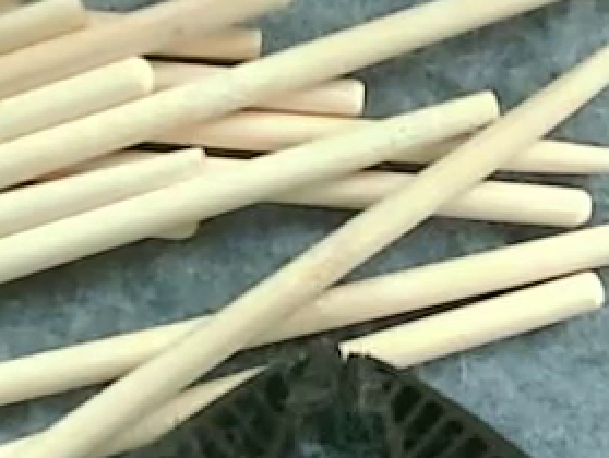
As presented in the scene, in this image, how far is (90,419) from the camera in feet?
0.426

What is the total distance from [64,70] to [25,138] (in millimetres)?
10

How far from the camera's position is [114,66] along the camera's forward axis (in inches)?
5.27

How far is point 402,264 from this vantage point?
5.54 inches

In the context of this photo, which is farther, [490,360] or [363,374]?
[490,360]

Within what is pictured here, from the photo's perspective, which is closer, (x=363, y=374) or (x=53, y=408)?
(x=363, y=374)

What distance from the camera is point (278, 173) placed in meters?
0.132

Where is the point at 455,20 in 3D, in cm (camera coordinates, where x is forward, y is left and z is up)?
(13.7, -2.1, 3.0)

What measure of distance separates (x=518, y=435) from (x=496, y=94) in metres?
0.050

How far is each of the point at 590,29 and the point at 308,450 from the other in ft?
0.254

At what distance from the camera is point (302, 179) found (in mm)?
133

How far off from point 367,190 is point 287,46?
0.026 meters

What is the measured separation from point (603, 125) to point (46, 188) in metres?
0.080

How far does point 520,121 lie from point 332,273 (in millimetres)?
34

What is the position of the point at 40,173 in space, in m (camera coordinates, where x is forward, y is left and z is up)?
(0.135, 0.035, 0.007)

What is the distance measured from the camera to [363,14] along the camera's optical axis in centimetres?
14.5

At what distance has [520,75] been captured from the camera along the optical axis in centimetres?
14.4

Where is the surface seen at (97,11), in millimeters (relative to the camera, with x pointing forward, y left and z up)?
(139, 28, 30)

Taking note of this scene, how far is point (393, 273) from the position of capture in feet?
0.450

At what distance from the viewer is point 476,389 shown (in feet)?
0.457
